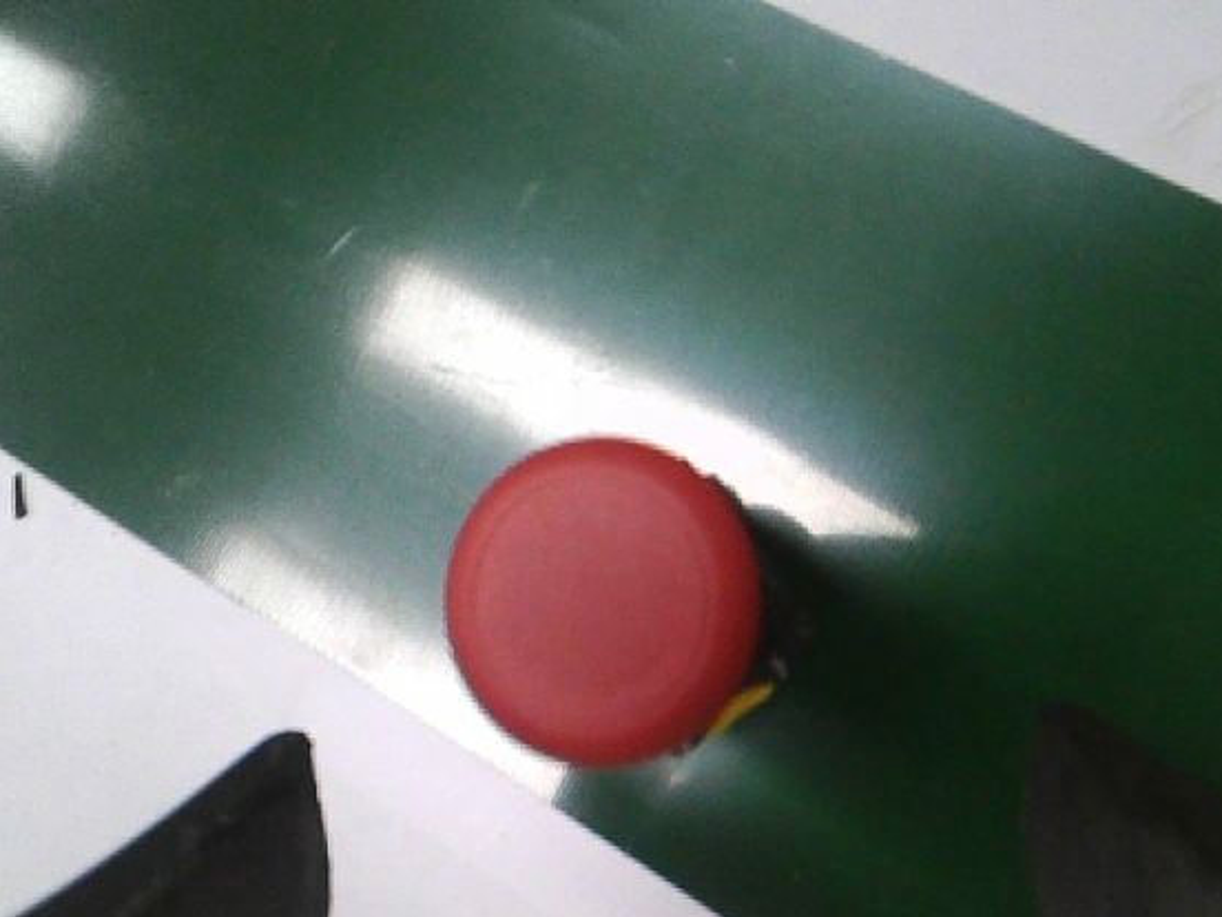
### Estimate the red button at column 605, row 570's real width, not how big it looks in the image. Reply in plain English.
The real-world width of the red button at column 605, row 570 is close to 3.2 cm.

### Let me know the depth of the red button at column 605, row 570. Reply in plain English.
The red button at column 605, row 570 is at a depth of 10.7 cm.

